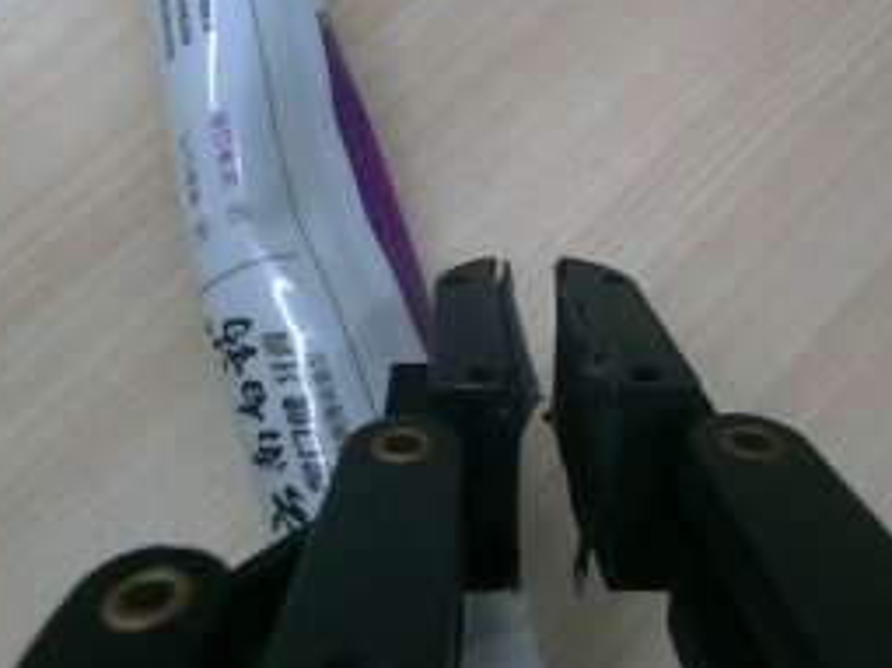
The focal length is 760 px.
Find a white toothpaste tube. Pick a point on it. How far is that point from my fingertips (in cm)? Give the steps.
Where the fingertips would meet: pixel (533, 320), depth: about 11.4 cm
White toothpaste tube: pixel (316, 313), depth: about 11.5 cm
Forward = object depth - fingertip depth = 11.5 - 11.4 = 0.1 cm
Right of the fingertips: about -3.3 cm
Down from the fingertips: about -0.1 cm
Distance = sqrt(forward^2 + right^2 + down^2) = sqrt(0.1^2 + (-3.3)^2 + (-0.1)^2) = 3.3 cm
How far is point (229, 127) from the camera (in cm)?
12.1
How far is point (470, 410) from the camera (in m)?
0.076
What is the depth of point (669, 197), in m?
0.139
